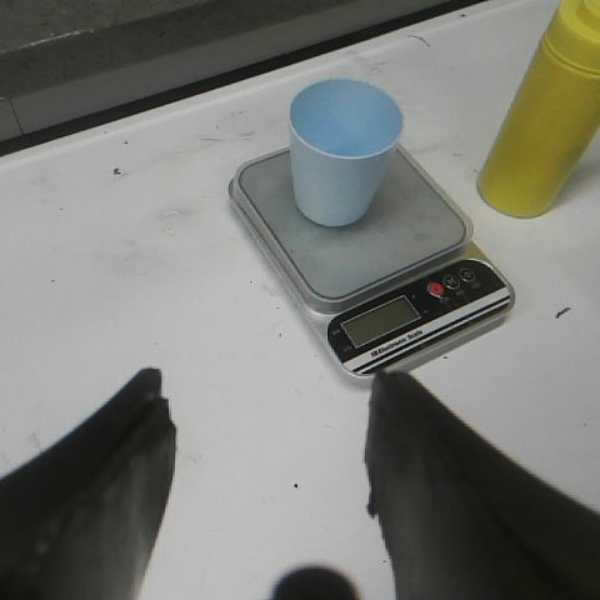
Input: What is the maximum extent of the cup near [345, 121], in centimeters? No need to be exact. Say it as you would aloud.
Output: Ten centimetres
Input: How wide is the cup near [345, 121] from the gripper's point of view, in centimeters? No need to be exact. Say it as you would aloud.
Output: Six centimetres
